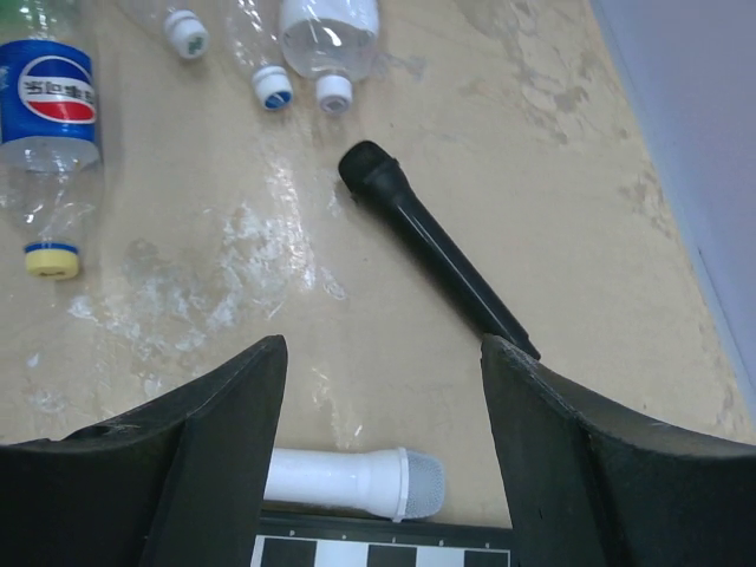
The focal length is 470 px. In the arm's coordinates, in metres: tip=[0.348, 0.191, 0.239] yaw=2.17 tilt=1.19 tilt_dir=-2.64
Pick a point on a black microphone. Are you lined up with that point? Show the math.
Black microphone: at (373, 176)
Spot straight below the gripper: (316, 398)
Gap right in the image ≈ 0.032 m
Gap up in the image ≈ 0.169 m
Image right, in the arm's axes = (cos(yaw), sin(yaw)) = (cos(2.17), sin(2.17)) = (-0.564, 0.826)
Image up, in the arm's axes = (-sin(yaw), cos(yaw)) = (-0.826, -0.564)
Move = gap right * image right + gap up * image up = 0.032 * (-0.564, 0.826) + 0.169 * (-0.826, -0.564) = (-0.158, -0.069) m
New position = tip + move = (0.348, 0.191) + (-0.158, -0.069) = (0.190, 0.122) m
Distance to move = sqrt((-0.158)^2 + (-0.069)^2) = 0.172 m
Lined up (within 0.02 m)? 0.172 >= 0.02, so no
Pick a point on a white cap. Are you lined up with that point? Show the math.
White cap: at (184, 30)
Spot straight below the gripper: (316, 398)
Gap right in the image ≈ -0.124 m
Gap up in the image ≈ 0.282 m
Image right, in the arm's axes = (cos(yaw), sin(yaw)) = (cos(2.17), sin(2.17)) = (-0.564, 0.826)
Image up, in the arm's axes = (-sin(yaw), cos(yaw)) = (-0.826, -0.564)
Move = gap right * image right + gap up * image up = -0.124 * (-0.564, 0.826) + 0.282 * (-0.826, -0.564) = (-0.163, -0.261) m
New position = tip + move = (0.348, 0.191) + (-0.163, -0.261) = (0.185, -0.070) m
Distance to move = sqrt((-0.163)^2 + (-0.261)^2) = 0.308 m
Lined up (within 0.02 m)? 0.308 >= 0.02, so no
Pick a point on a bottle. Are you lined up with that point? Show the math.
Bottle: at (328, 36)
Spot straight below the gripper: (316, 398)
Gap right in the image ≈ -0.011 m, ignoring height (the point only appears right of the landing spot because of the viewpoint)
Gap up in the image ≈ 0.285 m
Image right, in the arm's axes = (cos(yaw), sin(yaw)) = (cos(2.17), sin(2.17)) = (-0.564, 0.826)
Image up, in the arm's axes = (-sin(yaw), cos(yaw)) = (-0.826, -0.564)
Move = gap right * image right + gap up * image up = -0.011 * (-0.564, 0.826) + 0.285 * (-0.826, -0.564) = (-0.229, -0.170) m
New position = tip + move = (0.348, 0.191) + (-0.229, -0.170) = (0.119, 0.021) m
Distance to move = sqrt((-0.229)^2 + (-0.170)^2) = 0.285 m
Lined up (within 0.02 m)? 0.285 >= 0.02, so no
